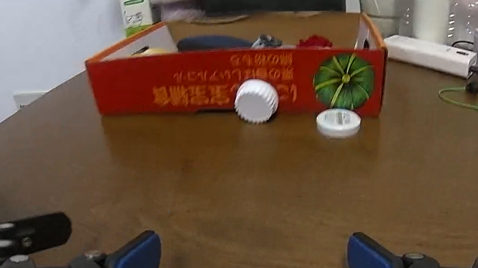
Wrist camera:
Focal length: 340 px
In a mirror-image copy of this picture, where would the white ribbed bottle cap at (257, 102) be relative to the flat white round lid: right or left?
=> Right.
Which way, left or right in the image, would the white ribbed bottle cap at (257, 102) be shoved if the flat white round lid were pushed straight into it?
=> Left.
